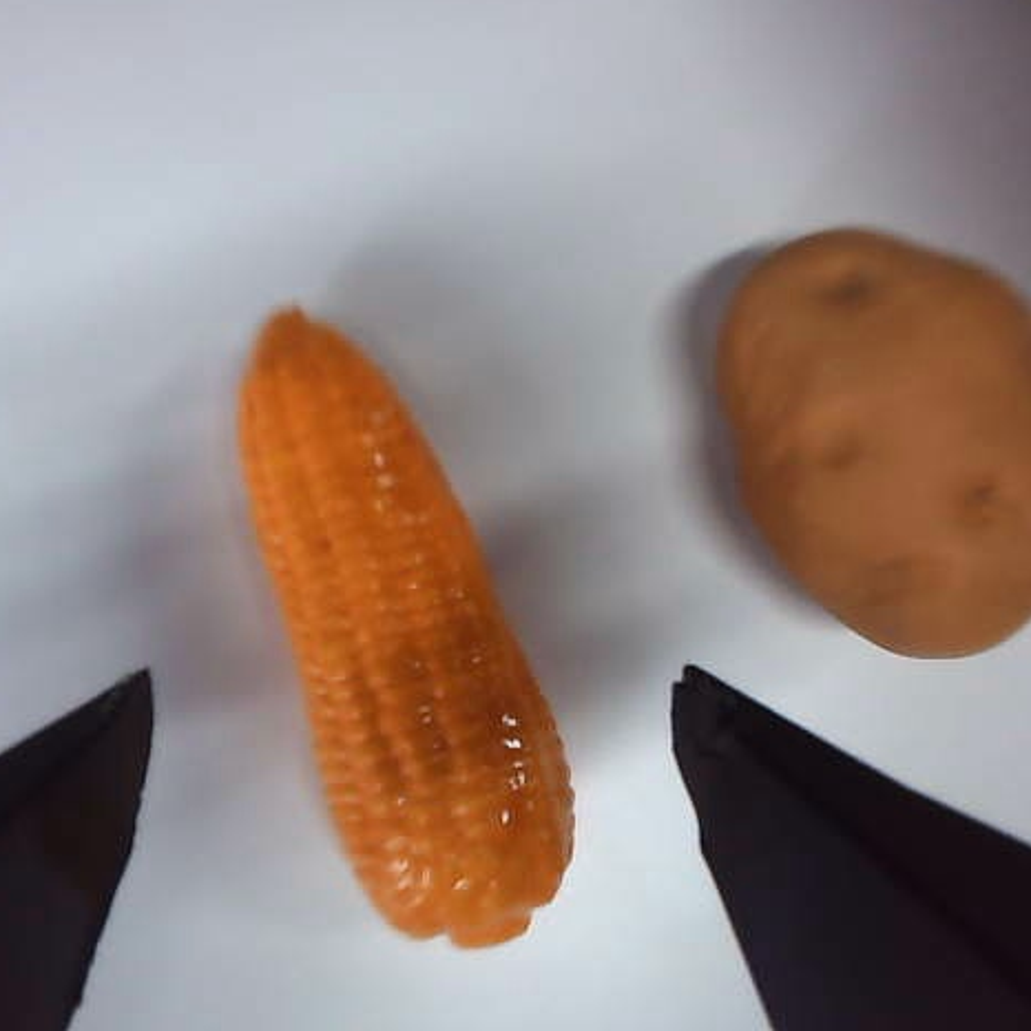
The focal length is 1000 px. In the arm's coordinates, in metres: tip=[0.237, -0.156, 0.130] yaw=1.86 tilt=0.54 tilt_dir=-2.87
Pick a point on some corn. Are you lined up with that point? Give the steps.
Corn: pixel (439, 755)
Going straight down, the gripper lands at: (412, 701)
Offset right in the picture ≈ 0.004 m
Offset up in the picture ≈ -0.010 m
Picture right, in the arm's axes = (cos(yaw), sin(yaw)) = (cos(1.86), sin(1.86)) = (-0.285, 0.958)
Picture up, in the arm's axes = (-sin(yaw), cos(yaw)) = (-0.958, -0.285)
Move = offset right · picture right + offset up · picture up = 0.004 · (-0.285, 0.958) + (-0.010) · (-0.958, -0.285) = (0.008, 0.007) m
Goal = tip + move = (0.237, -0.156) + (0.008, 0.007) = (0.245, -0.149) m
Distance to move = √(0.008² + 0.007²) = 0.011 m
Lined up (within 0.02 m)? 0.011 < 0.02, so yes
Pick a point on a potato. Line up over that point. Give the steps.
Potato: pixel (897, 390)
Going straight down, the gripper lands at: (412, 701)
Offset right in the picture ≈ 0.092 m
Offset up in the picture ≈ 0.058 m
Picture right, in the arm's axes = (cos(yaw), sin(yaw)) = (cos(1.86), sin(1.86)) = (-0.285, 0.958)
Picture up, in the arm's axes = (-sin(yaw), cos(yaw)) = (-0.958, -0.285)
Move = offset right · picture right + offset up · picture up = 0.092 · (-0.285, 0.958) + 0.058 · (-0.958, -0.285) = (-0.082, 0.072) m
Goal = tip + move = (0.237, -0.156) + (-0.082, 0.072) = (0.155, -0.084) m
Distance to move = √((-0.082)² + 0.072²) = 0.109 m
Lined up before the move (within 0.02 m)? 0.109 ≥ 0.02, so no
